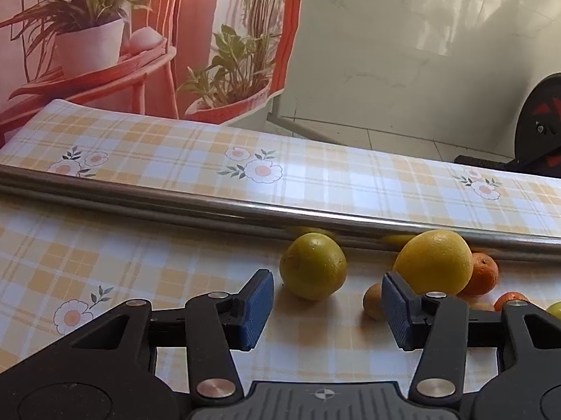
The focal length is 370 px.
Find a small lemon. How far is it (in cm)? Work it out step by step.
Position in the image: (313, 265)
Edges: (289, 291), (337, 243)
Size in pixels = sqrt((337 - 289)^2 + (291 - 243)^2) = 68 px
Real size: about 4.7 cm
Distance from the camera = focal length * real size / size in pixels = 370 * 4.7 / 68 = 25.6 cm
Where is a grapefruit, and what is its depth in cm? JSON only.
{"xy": [432, 262], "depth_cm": 26.1}
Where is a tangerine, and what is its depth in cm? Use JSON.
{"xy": [480, 275], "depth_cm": 28.6}
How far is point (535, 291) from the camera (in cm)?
31.3
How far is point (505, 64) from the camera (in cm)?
134.1
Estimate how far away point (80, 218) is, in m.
0.273
